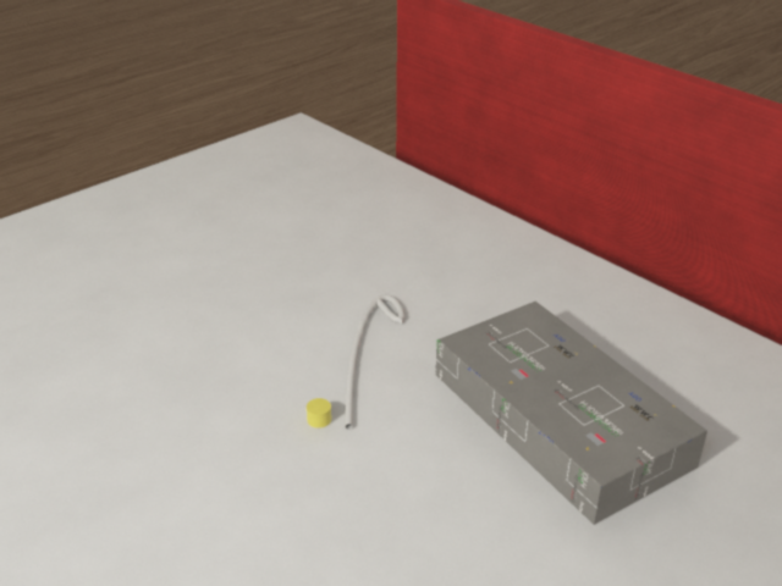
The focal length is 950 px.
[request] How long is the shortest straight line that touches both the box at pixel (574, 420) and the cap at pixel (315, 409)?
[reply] roughly 11 cm
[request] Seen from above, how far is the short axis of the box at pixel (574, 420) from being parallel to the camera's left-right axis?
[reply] roughly 33 deg
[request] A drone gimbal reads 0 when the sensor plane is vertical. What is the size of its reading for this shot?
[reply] roughly 35 deg
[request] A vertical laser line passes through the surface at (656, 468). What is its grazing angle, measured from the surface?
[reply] roughly 0 deg
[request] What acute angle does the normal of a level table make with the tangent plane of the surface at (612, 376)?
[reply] roughly 90 deg
